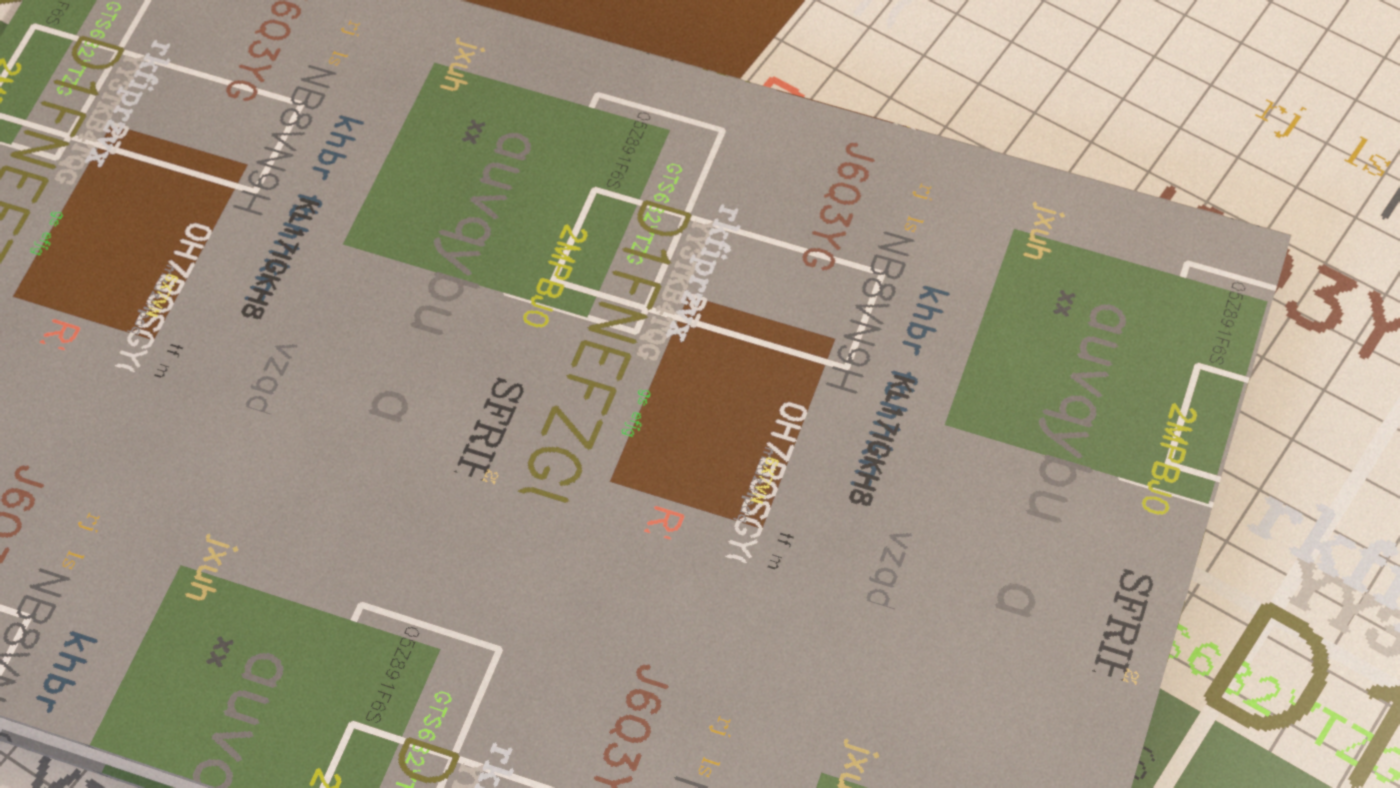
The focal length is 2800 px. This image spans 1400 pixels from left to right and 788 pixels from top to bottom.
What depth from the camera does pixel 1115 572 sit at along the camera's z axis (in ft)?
1.384

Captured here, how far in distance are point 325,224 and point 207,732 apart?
9.1 cm

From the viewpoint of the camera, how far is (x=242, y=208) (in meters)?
0.455

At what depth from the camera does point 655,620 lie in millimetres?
417

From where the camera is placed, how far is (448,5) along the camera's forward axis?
478 millimetres

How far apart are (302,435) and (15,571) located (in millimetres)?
48

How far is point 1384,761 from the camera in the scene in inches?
16.46

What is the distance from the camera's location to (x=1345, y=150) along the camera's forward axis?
0.477 meters

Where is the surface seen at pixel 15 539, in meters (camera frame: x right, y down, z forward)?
(-0.103, 0.022, 0.423)

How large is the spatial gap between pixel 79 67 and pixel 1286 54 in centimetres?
20.7

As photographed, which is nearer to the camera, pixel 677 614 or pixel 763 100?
pixel 677 614

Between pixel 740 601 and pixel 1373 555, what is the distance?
0.330ft

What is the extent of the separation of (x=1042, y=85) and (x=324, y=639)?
0.161 m

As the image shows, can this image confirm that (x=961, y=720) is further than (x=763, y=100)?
No

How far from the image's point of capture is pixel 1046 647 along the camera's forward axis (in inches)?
16.35

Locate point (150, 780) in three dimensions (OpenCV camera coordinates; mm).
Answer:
(-81, 57, 414)

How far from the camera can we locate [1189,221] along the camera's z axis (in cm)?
45.6

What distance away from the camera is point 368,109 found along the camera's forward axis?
1.529ft

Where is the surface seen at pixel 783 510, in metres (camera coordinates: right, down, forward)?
(0.013, 0.018, 0.427)
